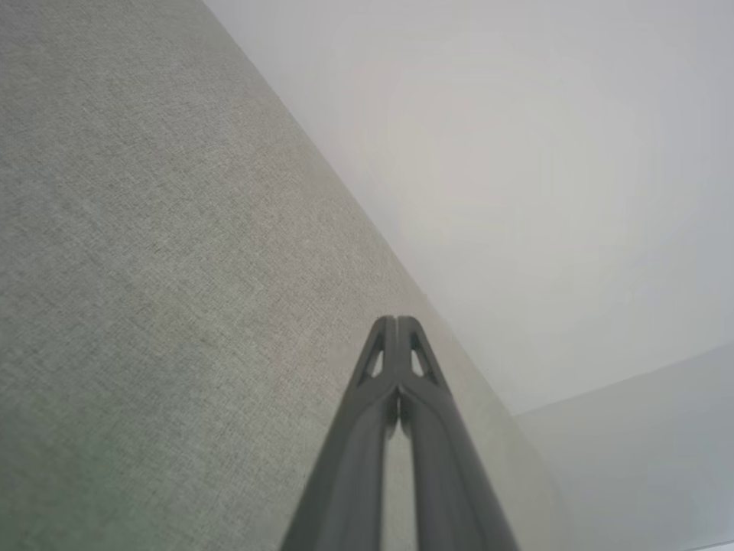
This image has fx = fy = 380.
How far off is the spot at pixel (304,199) from the spot at pixel (138,106)?
Options: 0.126 meters | 0.271 meters | 0.058 meters
=> 0.126 meters
From this vantage point, how far off is the spot at pixel (138,106)?
Options: 0.220 meters | 0.433 meters
=> 0.220 meters
Estimate how far the spot at pixel (196,175) lies from the spot at pixel (336,301) in the physical scene.
Options: 0.054 meters | 0.121 meters | 0.036 meters | 0.081 meters
=> 0.121 meters
Determine whether the spot at pixel (276,225) is positioned at a distance of less than 0.13 meters from the camera.
Options: No | Yes
=> No
The spot at pixel (336,301) or the spot at pixel (201,404): which one is farther away from the camera?
Options: the spot at pixel (336,301) | the spot at pixel (201,404)
=> the spot at pixel (336,301)
Depth estimate for the spot at pixel (304,199), please.
Options: 0.310 meters | 0.607 meters | 0.158 meters
=> 0.310 meters
Range to the spot at pixel (196,175)?
Options: 0.471 meters | 0.161 meters | 0.231 meters | 0.329 meters
=> 0.231 meters
Using depth, how far is the spot at pixel (201,404) from the spot at pixel (276,225)?
Options: 0.065 meters | 0.132 meters
=> 0.132 meters
